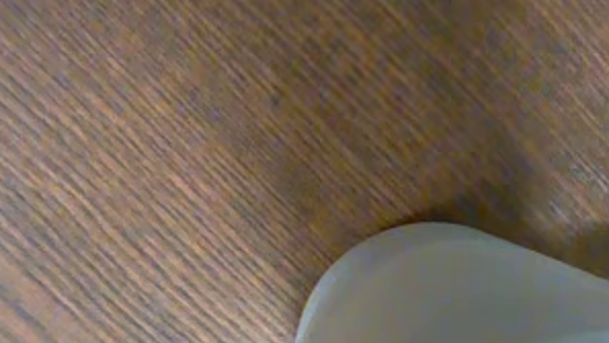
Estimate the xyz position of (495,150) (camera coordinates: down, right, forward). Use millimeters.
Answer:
(-4, 43, 149)

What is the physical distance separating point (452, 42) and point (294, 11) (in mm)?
34

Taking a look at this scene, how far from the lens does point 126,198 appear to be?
0.480 feet

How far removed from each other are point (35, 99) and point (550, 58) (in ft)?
0.36

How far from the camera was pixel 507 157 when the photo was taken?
0.491 feet

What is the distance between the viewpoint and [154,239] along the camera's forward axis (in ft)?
0.48

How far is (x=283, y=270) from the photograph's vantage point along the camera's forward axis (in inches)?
5.94

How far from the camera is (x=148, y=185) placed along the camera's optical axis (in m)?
0.15

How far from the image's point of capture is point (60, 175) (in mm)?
145

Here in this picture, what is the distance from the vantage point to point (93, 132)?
14.4cm

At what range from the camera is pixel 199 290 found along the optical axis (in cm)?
15.0

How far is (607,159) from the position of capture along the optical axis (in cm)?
15.1

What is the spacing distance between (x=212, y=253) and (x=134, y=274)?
1.8cm

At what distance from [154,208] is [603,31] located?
10.6 centimetres

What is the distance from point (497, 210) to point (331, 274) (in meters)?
0.04

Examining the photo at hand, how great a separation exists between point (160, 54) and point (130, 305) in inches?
2.20

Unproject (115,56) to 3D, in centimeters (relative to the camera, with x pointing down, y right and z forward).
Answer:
(-2.4, -3.9, 14.1)

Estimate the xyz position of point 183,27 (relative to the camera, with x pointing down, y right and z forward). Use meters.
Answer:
(-0.029, -0.025, 0.141)
